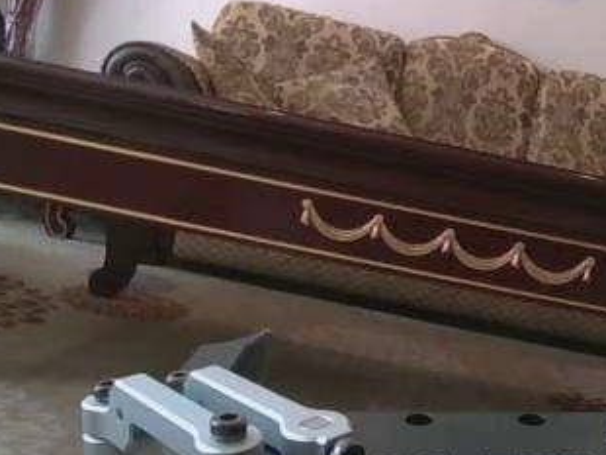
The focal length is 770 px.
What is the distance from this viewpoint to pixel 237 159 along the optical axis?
1.18 m

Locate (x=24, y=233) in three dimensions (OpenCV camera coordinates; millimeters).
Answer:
(-851, 12, 2533)

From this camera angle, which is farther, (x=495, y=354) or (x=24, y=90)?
(x=495, y=354)

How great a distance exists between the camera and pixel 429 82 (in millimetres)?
2854

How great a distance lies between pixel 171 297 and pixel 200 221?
2.988 ft

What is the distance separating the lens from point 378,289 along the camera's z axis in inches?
90.82

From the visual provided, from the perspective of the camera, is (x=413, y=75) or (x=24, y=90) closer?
(x=24, y=90)

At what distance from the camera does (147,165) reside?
3.944ft

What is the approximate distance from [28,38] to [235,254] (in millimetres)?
1552

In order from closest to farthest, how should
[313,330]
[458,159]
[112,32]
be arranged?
1. [458,159]
2. [313,330]
3. [112,32]

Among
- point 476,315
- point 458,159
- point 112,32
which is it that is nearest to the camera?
point 458,159

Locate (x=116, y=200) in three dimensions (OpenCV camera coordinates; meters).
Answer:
(-0.278, -0.044, 1.218)

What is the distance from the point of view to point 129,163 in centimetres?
120.6

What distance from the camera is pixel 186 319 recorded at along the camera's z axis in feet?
6.16

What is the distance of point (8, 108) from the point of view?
4.016 feet

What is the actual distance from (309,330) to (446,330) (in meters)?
0.48

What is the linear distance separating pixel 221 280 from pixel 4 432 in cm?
127.9

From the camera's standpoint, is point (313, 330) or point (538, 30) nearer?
point (313, 330)

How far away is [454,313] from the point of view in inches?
90.42

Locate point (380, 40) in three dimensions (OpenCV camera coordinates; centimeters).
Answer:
(29.8, -72.4, 289.7)

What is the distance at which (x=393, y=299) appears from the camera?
2.32 meters

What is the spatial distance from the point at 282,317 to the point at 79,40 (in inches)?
73.93

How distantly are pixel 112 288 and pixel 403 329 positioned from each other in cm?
78.0
